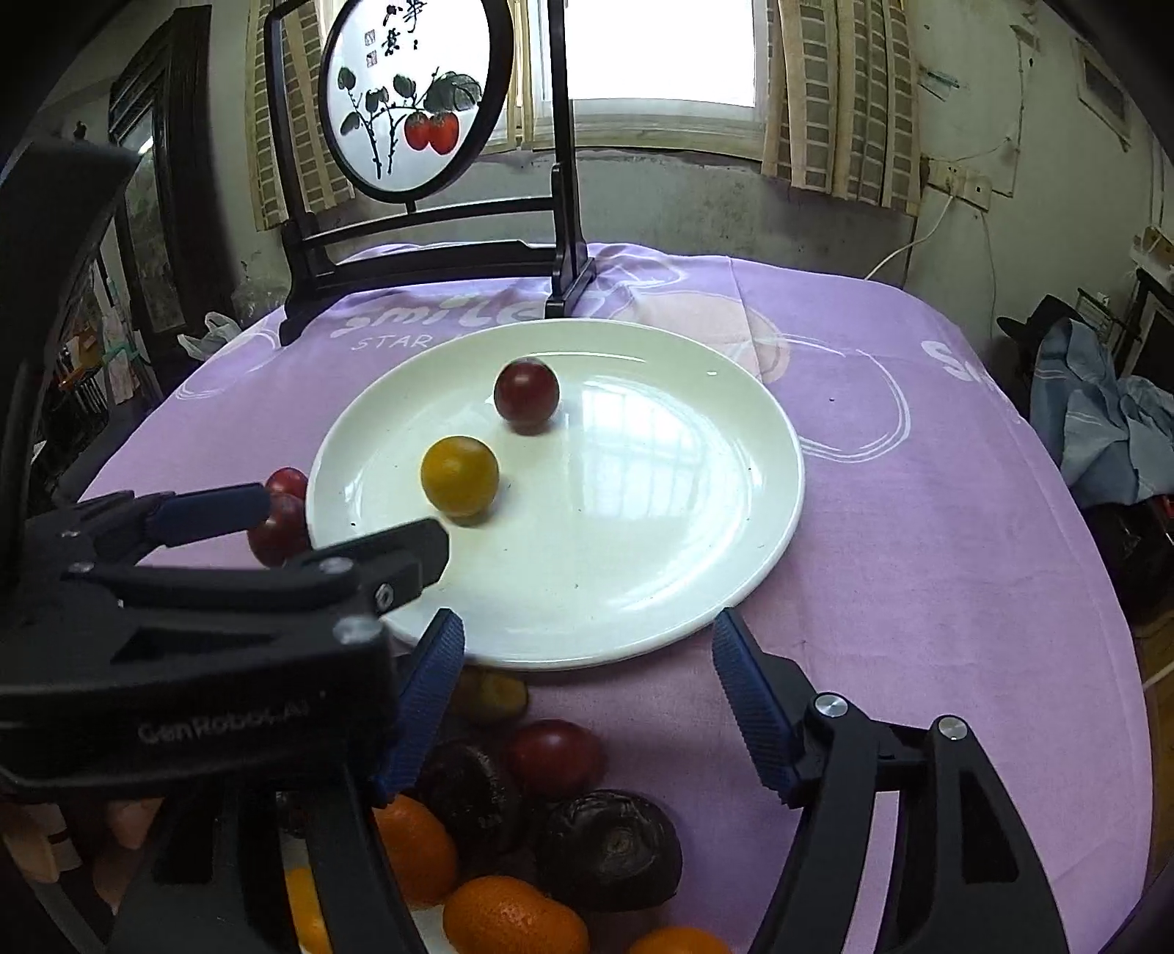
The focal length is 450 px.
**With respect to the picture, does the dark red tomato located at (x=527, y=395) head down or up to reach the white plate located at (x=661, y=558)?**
down

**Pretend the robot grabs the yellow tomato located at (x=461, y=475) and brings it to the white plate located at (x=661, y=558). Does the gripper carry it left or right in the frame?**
right

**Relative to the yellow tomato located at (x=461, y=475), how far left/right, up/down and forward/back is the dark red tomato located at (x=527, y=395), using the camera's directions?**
right: 2.4 centimetres; up: 4.6 centimetres; forward: 4.2 centimetres

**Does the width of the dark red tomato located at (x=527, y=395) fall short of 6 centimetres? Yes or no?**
yes

